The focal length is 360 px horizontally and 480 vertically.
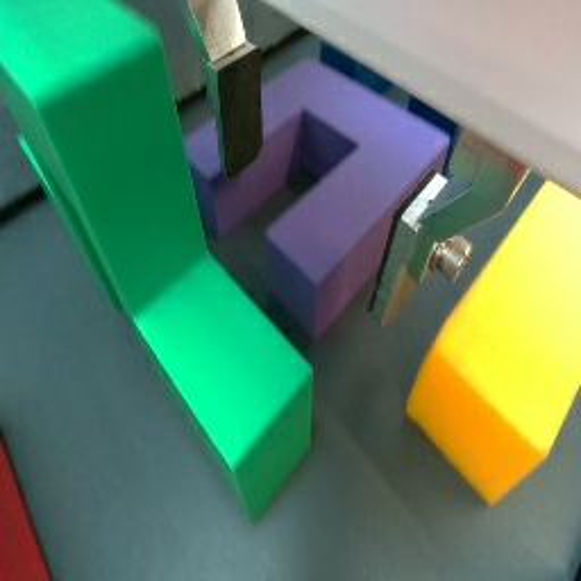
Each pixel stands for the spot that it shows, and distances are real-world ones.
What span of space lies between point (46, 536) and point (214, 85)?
5.77 inches

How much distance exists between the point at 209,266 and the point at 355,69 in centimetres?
15.7

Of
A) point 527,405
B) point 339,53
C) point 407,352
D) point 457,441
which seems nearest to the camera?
point 527,405

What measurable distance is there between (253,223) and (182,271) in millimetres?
82

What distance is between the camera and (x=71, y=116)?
7.6 cm

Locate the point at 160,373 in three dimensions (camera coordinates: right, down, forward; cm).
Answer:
(-4.7, 2.3, 13.5)

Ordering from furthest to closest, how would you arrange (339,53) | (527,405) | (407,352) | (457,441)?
(339,53)
(407,352)
(457,441)
(527,405)

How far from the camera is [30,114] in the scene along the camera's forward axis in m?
0.081

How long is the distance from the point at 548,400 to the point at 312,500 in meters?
0.078

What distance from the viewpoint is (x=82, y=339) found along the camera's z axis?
0.164m

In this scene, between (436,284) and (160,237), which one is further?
(436,284)

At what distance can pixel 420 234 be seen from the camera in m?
0.115

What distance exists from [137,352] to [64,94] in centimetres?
10.2

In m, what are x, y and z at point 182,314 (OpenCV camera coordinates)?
(-0.032, 0.005, 0.112)

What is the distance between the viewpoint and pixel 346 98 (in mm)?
197

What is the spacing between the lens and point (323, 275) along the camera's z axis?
137mm

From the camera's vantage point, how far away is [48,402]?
14.9 cm

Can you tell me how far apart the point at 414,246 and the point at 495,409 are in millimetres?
44

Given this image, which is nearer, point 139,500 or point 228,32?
point 139,500

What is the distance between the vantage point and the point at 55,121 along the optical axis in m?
0.074

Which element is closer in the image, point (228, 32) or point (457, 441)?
point (457, 441)

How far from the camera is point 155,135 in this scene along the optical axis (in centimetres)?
9.1

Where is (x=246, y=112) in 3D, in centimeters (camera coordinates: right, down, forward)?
(-1.8, -6.5, 17.0)
